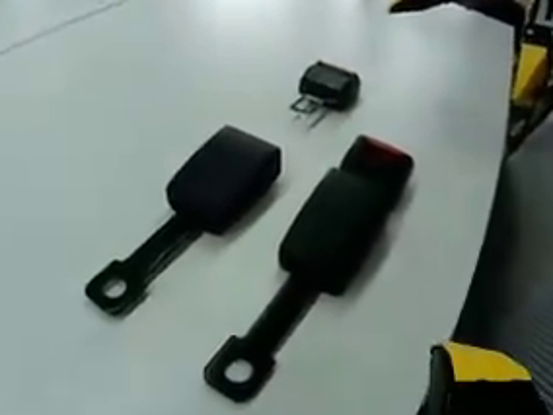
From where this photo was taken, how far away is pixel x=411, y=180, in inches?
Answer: 12.5
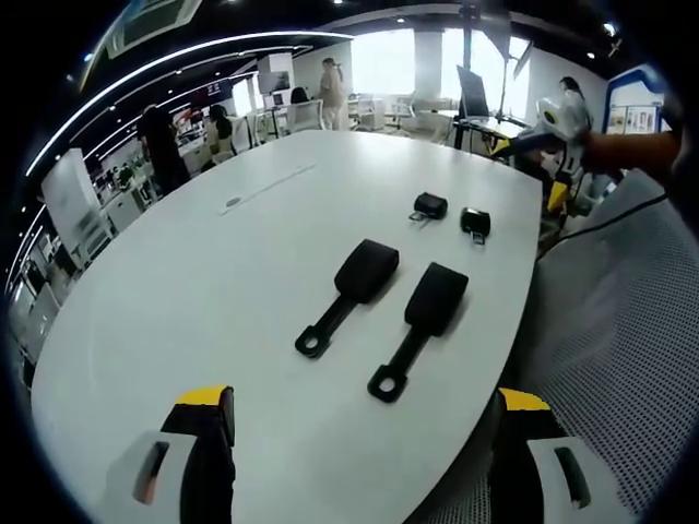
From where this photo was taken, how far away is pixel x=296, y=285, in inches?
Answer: 10.5
